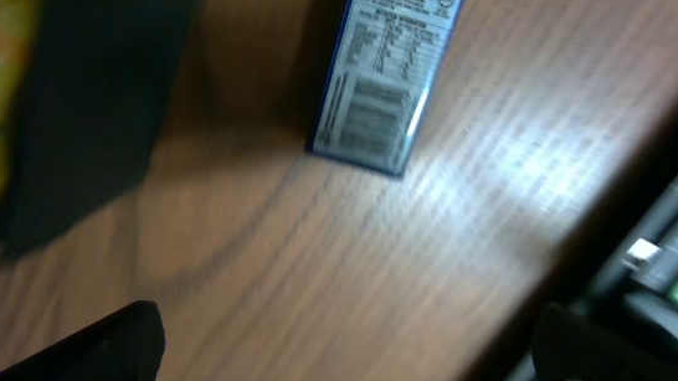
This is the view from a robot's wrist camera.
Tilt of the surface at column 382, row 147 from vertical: 89°
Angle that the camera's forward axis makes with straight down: 20°
